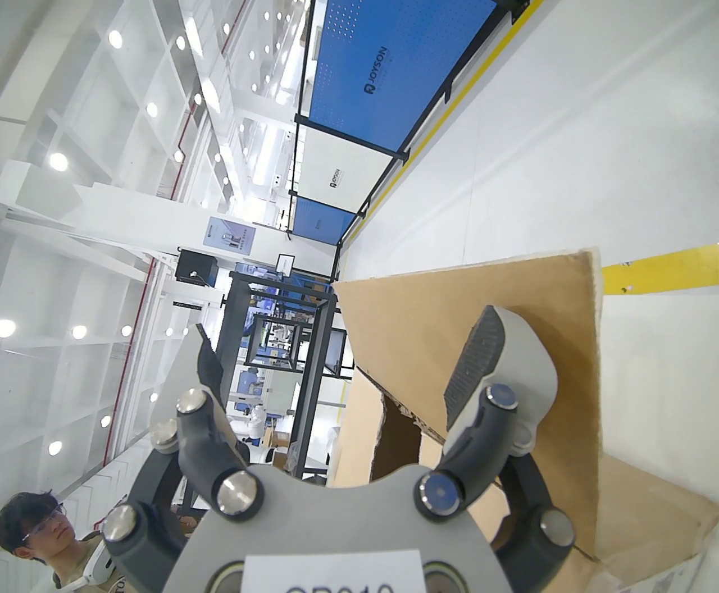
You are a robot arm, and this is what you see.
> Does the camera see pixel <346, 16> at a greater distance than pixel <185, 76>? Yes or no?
No.
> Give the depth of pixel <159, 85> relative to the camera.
About 4.60 meters.
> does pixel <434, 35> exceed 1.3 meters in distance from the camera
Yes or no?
Yes.
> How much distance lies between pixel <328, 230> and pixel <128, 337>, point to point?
About 4.79 meters.
